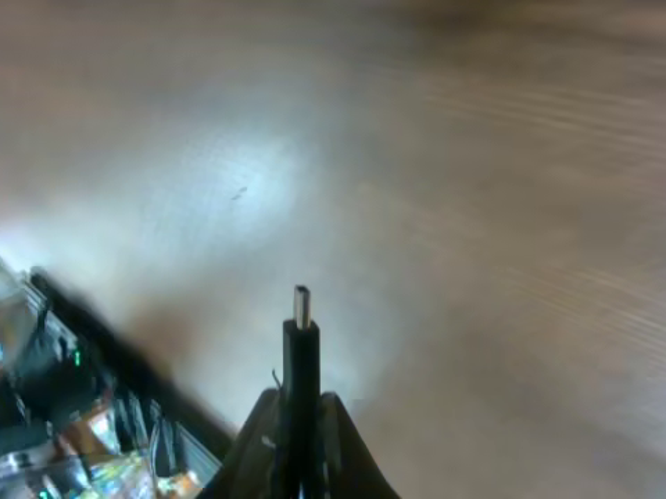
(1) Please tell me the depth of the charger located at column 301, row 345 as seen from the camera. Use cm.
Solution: 9.1 centimeters
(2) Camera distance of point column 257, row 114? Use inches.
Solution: 8.2 inches
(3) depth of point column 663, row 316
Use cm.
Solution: 13.6 centimeters
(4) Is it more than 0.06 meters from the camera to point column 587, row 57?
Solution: yes
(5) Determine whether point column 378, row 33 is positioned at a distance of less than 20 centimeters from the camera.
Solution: yes
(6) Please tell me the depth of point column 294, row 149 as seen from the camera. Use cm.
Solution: 20.2 centimeters
